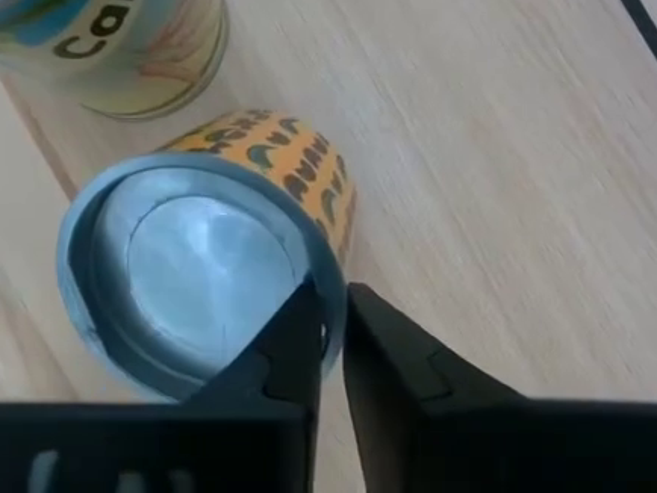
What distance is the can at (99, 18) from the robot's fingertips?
Around 3.1 inches, I'd say.
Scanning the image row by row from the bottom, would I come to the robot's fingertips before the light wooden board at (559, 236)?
Yes.
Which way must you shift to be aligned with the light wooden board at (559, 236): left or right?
Should be right.
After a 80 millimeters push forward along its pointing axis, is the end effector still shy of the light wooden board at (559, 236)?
no
